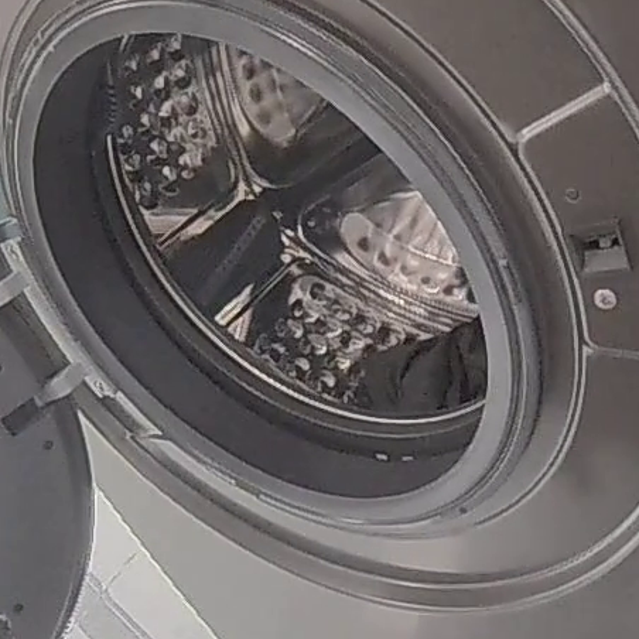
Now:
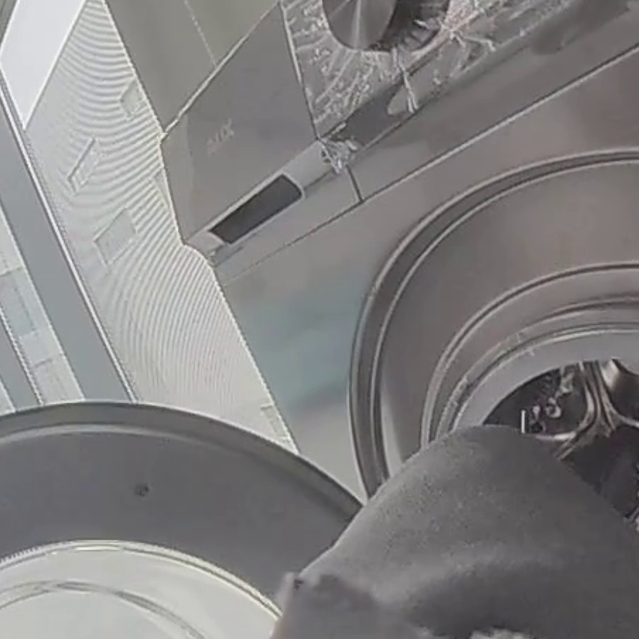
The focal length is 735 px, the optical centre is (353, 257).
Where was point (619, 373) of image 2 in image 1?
[248, 132]
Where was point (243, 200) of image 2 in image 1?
out of view
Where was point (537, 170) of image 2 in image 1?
out of view
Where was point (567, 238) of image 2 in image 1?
out of view
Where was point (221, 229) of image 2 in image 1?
out of view
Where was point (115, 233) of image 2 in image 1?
out of view
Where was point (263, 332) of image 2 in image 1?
out of view
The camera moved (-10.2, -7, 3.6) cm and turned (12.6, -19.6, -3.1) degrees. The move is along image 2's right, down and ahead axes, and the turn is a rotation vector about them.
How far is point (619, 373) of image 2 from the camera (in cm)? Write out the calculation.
Same point in image 1: (248, 132)
Lens distortion: too large to triangulate
Depth ≈ 67.2 cm
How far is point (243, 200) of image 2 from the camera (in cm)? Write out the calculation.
Same point in image 1: out of view, so can't triangulate
Depth ≈ 45.4 cm
